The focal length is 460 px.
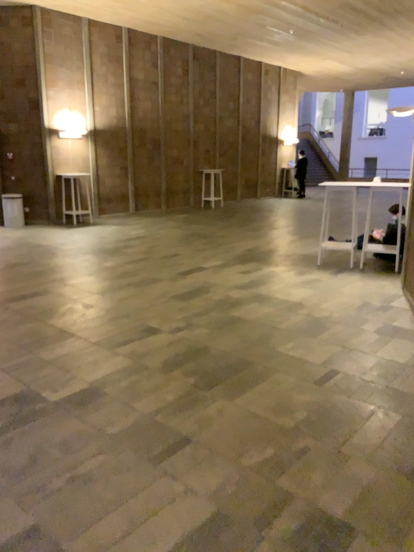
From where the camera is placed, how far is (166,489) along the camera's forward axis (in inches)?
88.3

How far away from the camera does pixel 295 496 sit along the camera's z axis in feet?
7.19

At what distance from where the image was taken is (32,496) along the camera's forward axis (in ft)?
7.22

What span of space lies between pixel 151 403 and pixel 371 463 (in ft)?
4.49

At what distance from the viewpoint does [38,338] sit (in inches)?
161

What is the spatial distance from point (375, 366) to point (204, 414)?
1464 mm

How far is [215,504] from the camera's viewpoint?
2.15 m

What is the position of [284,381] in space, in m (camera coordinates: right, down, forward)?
(0.56, 0.80, 3.32)

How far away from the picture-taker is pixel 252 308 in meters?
4.91

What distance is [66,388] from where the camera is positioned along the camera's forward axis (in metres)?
3.21

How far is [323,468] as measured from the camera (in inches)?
94.1

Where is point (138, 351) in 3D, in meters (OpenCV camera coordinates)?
(-0.56, 0.67, 3.83)

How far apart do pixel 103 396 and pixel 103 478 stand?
0.82 metres

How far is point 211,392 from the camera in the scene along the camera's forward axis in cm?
317

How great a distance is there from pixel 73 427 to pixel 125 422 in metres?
0.30

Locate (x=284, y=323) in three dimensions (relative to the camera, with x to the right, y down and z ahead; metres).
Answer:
(0.76, 0.52, 4.48)

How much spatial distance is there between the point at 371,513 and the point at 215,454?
2.65ft
